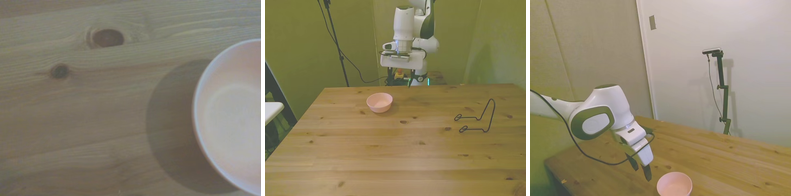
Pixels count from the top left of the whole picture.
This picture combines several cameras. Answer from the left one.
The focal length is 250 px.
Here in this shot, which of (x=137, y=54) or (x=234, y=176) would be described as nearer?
(x=234, y=176)

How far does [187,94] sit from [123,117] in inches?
2.73

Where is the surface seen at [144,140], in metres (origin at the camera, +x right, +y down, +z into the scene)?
(0.014, 0.040, 0.242)

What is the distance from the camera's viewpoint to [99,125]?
0.795ft

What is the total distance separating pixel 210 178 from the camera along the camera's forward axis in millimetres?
239

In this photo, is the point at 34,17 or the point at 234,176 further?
the point at 34,17

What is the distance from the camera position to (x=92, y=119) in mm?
243

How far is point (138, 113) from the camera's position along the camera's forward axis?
0.248 meters

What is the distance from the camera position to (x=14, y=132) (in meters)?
0.235

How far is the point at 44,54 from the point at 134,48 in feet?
0.300

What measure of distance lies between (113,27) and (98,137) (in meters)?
0.116

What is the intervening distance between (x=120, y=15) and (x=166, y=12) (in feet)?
0.163

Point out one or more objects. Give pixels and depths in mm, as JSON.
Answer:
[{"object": "bowl", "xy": [232, 122], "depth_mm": 251}]

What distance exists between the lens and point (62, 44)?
0.845 ft

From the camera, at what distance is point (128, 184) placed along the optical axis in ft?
0.763

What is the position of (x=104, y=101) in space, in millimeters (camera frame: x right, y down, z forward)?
(-25, 2, 248)

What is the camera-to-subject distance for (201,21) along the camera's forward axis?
0.274 meters
